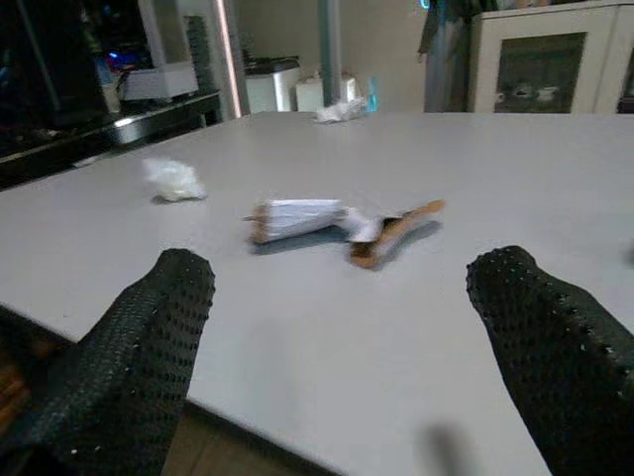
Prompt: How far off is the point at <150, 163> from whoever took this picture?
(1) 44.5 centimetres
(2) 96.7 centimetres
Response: 1

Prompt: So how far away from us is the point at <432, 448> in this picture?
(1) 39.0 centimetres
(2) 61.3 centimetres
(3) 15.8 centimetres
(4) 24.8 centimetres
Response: 3

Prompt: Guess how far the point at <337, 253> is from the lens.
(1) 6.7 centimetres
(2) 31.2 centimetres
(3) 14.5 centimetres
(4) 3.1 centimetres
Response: 2

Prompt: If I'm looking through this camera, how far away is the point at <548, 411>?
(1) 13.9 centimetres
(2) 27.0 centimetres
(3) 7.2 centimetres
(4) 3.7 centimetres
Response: 3

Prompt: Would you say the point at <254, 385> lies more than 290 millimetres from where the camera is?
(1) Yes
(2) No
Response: 2

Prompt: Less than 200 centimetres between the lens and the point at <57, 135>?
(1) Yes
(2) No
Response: 1

